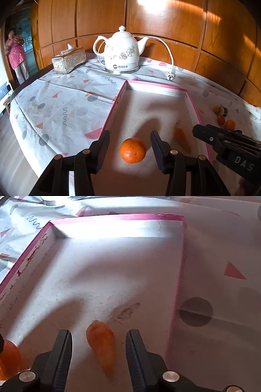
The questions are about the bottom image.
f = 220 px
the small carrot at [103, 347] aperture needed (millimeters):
20
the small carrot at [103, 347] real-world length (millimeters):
43
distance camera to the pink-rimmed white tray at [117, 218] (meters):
0.26
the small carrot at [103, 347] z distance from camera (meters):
0.16
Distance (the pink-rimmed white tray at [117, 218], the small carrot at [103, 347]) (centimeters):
16
